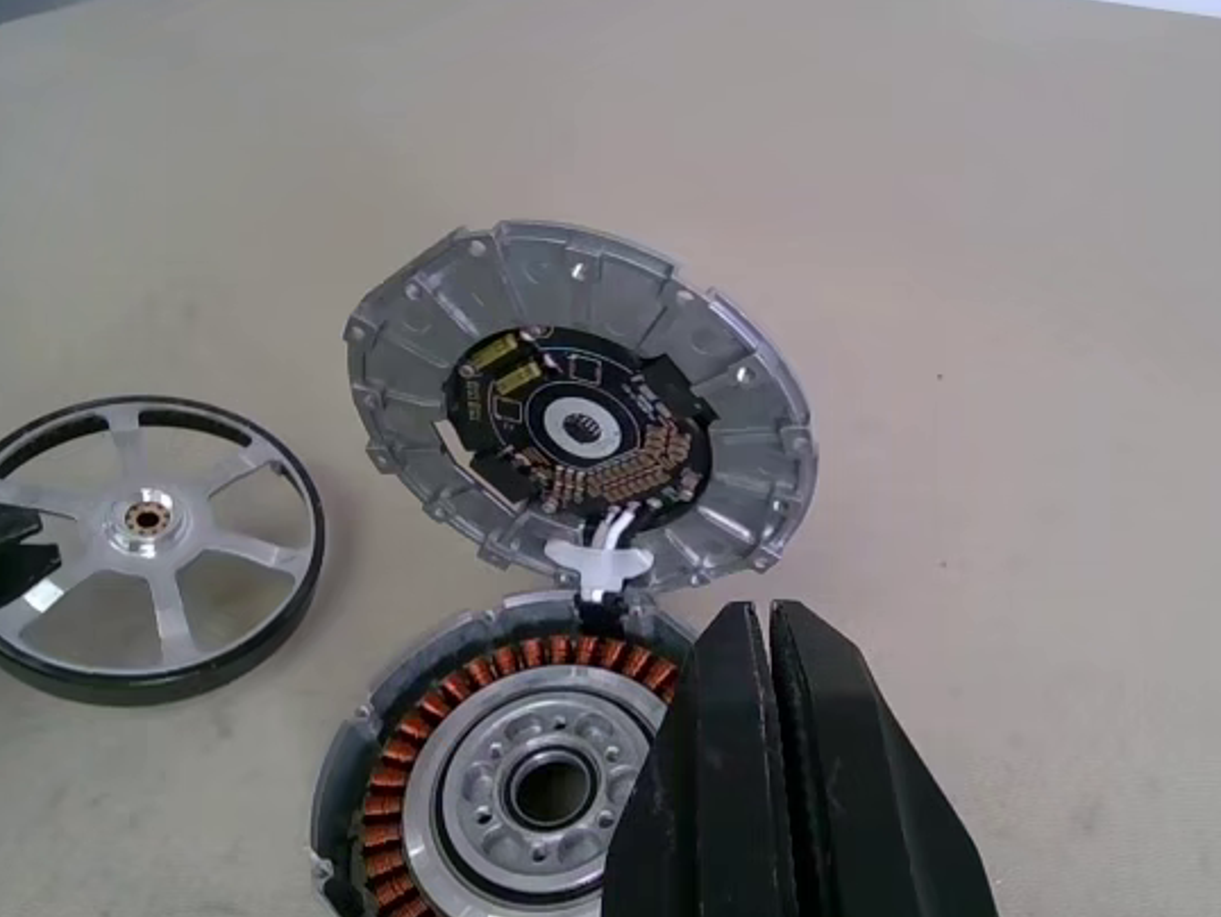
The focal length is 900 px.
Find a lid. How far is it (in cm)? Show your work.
Location: (579, 409)
Opposite edges: (388, 279), (782, 551)
Apparent size = sqrt((782 - 388)**2 + (551 - 279)**2) = 479 px
Actual size ~ 9.0 cm
Depth = focal length * actual size / apparent size = 900 * 9.0 / 479 = 16.9 cm
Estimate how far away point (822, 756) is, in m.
0.071
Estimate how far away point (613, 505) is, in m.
0.189
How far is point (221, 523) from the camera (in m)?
0.264
